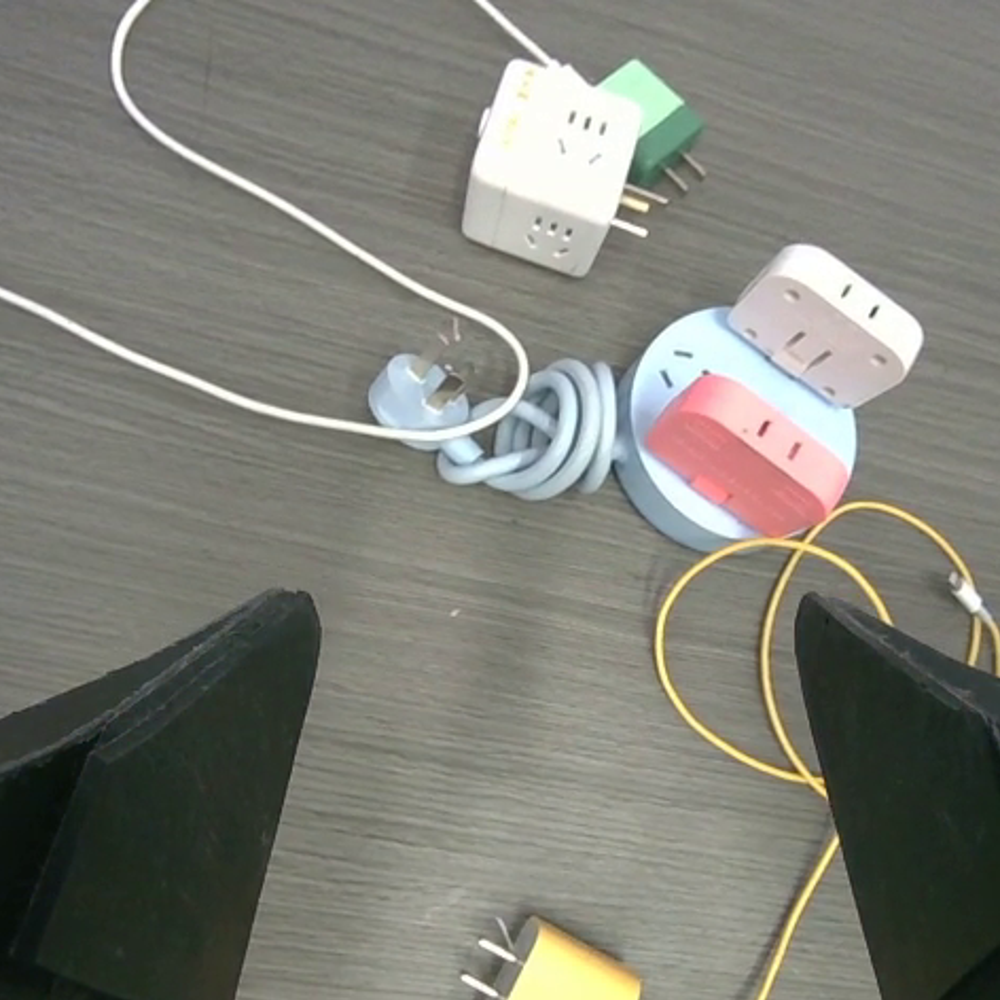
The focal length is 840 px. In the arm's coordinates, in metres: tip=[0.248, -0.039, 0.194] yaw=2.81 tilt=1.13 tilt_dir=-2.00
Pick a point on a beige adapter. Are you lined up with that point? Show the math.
Beige adapter: at (551, 975)
Where the gripper would land if lowered straight down: (464, 673)
Gap right in the image ≈ 0.029 m
Gap up in the image ≈ -0.103 m
Image right, in the arm's axes = (cos(yaw), sin(yaw)) = (cos(2.81), sin(2.81)) = (-0.946, 0.326)
Image up, in the arm's axes = (-sin(yaw), cos(yaw)) = (-0.326, -0.946)
Move = gap right × image right + gap up × image up = 0.029 × (-0.946, 0.326) + (-0.103) × (-0.326, -0.946) = (0.006, 0.107) m
New position = tip + move = (0.248, -0.039) + (0.006, 0.107) = (0.254, 0.068) m
Length of the move = √(0.006² + 0.107²) = 0.107 m
Lined up (within 0.02 m)? 0.107 ≥ 0.02, so no
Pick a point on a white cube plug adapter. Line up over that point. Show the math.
White cube plug adapter: at (556, 136)
Where the gripper would land if lowered straight down: (464, 673)
Gap right in the image ≈ 0.023 m
Gap up in the image ≈ 0.196 m
Image right, in the arm's axes = (cos(yaw), sin(yaw)) = (cos(2.81), sin(2.81)) = (-0.946, 0.326)
Image up, in the arm's axes = (-sin(yaw), cos(yaw)) = (-0.326, -0.946)
Move = gap right × image right + gap up × image up = 0.023 × (-0.946, 0.326) + 0.196 × (-0.326, -0.946) = (-0.086, -0.178) m
New position = tip + move = (0.248, -0.039) + (-0.086, -0.178) = (0.162, -0.217) m
Length of the move = √((-0.086)² + (-0.178)²) = 0.198 m
Lined up to begin with (within 0.02 m)? 0.198 ≥ 0.02, so no
